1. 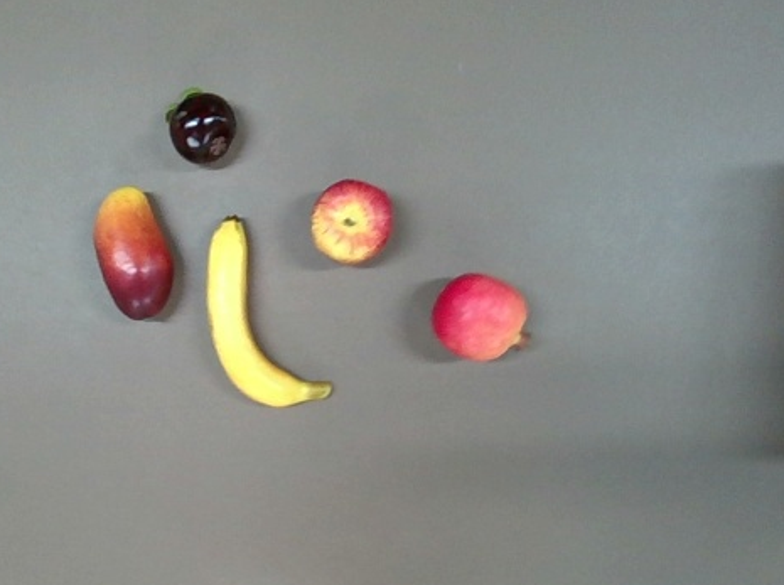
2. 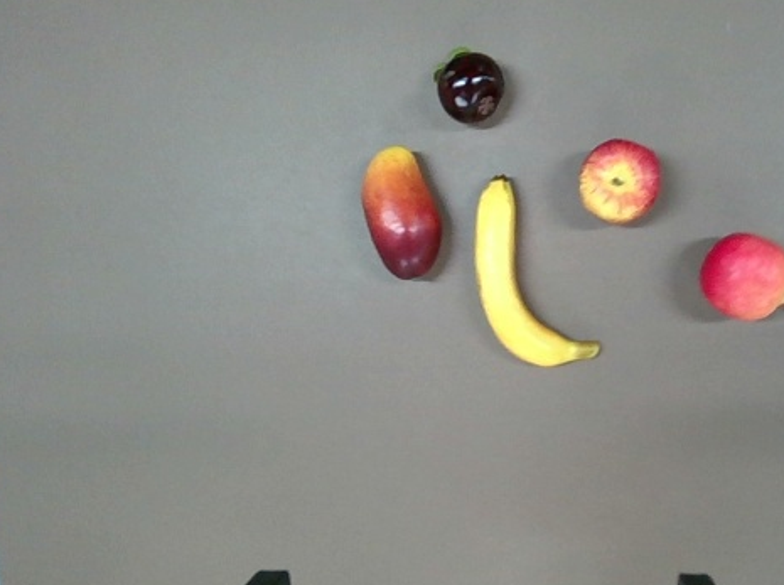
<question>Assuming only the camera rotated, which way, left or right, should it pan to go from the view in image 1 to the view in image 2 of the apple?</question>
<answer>left</answer>
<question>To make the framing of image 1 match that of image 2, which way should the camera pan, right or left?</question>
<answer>left</answer>
